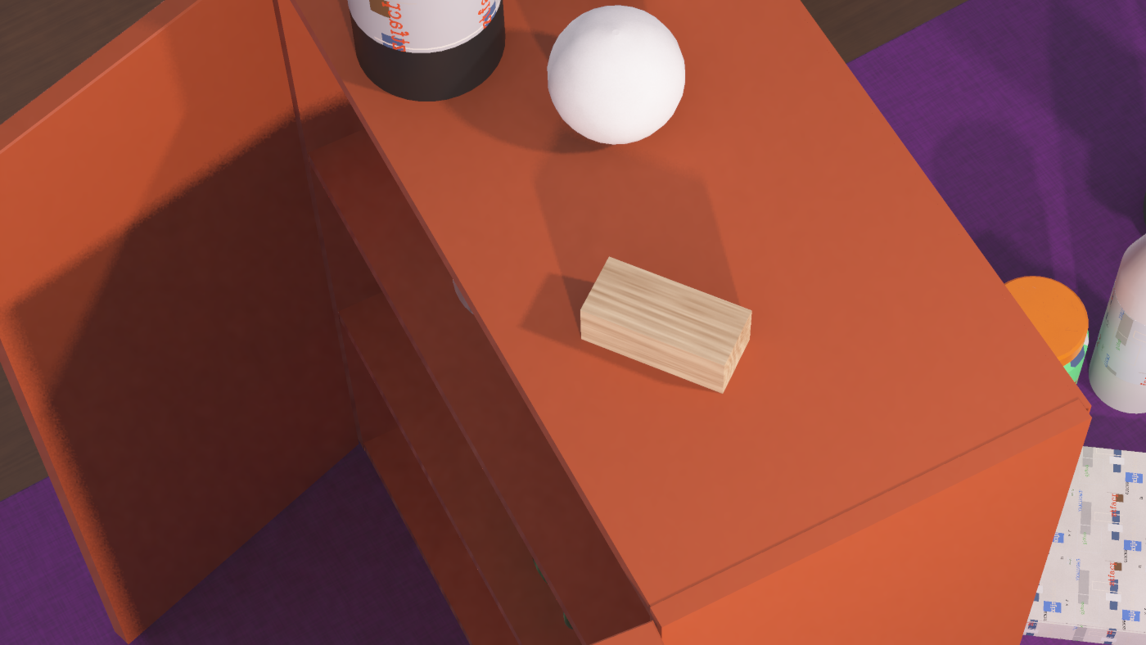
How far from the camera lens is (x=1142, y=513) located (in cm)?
171.2

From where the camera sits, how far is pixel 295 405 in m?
1.664

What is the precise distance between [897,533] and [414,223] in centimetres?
39.5

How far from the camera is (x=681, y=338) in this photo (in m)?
1.161

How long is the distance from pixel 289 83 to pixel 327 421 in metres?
0.358

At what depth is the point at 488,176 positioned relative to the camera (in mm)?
1241

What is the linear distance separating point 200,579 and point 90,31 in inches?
49.26

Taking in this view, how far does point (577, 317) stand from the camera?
1.198 metres

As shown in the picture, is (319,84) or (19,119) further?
(319,84)

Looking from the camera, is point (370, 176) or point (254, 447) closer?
point (370, 176)

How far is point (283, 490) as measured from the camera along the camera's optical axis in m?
1.731

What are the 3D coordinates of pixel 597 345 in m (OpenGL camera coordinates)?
(0.011, -0.011, -1.190)

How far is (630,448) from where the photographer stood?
1162 millimetres

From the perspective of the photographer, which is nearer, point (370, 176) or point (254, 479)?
point (370, 176)

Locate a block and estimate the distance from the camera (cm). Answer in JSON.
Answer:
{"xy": [665, 324], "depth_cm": 116.5}

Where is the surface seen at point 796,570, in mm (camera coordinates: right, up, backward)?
(100, -111, -1138)

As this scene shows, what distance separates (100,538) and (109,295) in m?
0.226

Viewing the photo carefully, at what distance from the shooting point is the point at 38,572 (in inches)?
68.17
